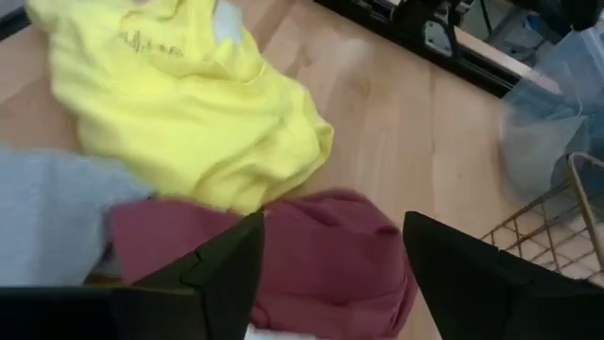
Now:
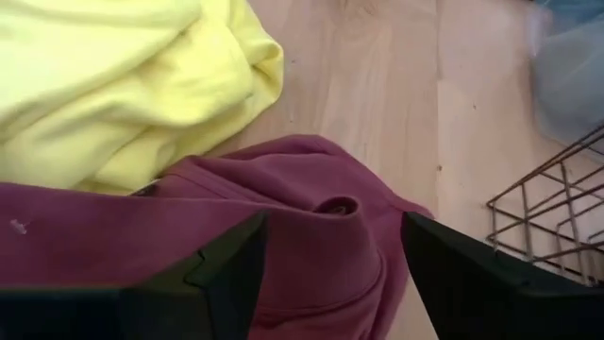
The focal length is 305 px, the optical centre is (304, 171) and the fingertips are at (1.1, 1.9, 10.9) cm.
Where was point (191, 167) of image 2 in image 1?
[284, 205]
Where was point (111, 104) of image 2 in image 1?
[249, 163]
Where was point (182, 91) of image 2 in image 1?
[282, 156]
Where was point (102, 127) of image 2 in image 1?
[242, 176]
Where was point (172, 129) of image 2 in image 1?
[273, 180]
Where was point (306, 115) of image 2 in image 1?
[343, 174]
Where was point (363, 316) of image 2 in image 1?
[393, 304]
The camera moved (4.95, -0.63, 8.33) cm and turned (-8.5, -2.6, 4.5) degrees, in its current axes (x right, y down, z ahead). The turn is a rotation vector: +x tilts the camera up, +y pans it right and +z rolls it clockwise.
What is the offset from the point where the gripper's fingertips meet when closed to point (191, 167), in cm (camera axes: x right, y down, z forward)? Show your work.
In image 1: (284, 205)
Lens distortion: small
Corrected for the turn = (284, 205) rotated by (8.5, 2.6, -4.5) degrees = (299, 161)
Disparity in x = 299 - 191 = 108 px
Pixels from centre = 299 - 304 = -5 px
Depth = (focal length * move right - pixels from centre * move ahead) / disparity = (305 * 4.95 - (-5) * 8.33) / 108 = (1509.75 - (-41.65)) / 108 = 1551.4 / 108 = 14.4 cm
Right of the camera = (x - centre x) * depth / focal length = (191 - 304) * 14.4 / 305 = -5.3 cm
Down from the camera = (y - centre y) * depth / focal length = (167 - 171) * 14.4 / 305 = -0.2 cm
From the fingertips = (right, down, depth) - fingertips = (-5.3, -0.2, 14.4) - (1.1, 1.9, 10.9) = (-6.4, -2.1, 3.5) cm
Between the fingers? no
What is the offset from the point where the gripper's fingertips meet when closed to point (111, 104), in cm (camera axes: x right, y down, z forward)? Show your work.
In image 1: (249, 163)
Lens distortion: small
Corrected for the turn = (249, 163) rotated by (8.5, 2.6, -4.5) degrees = (260, 121)
Disparity in x = 260 - 111 = 149 px
Pixels from centre = 260 - 304 = -44 px
Depth = (focal length * move right - pixels from centre * move ahead) / disparity = (305 * 4.95 - (-44) * 8.33) / 149 = (1509.75 - (-366.52)) / 149 = 1876.27 / 149 = 12.6 cm
Right of the camera = (x - centre x) * depth / focal length = (111 - 304) * 12.6 / 305 = -8.0 cm
Down from the camera = (y - centre y) * depth / focal length = (104 - 171) * 12.6 / 305 = -2.8 cm
From the fingertips = (right, down, depth) - fingertips = (-8.0, -2.8, 12.6) - (1.1, 1.9, 10.9) = (-9.1, -4.7, 1.7) cm
Between the fingers? no
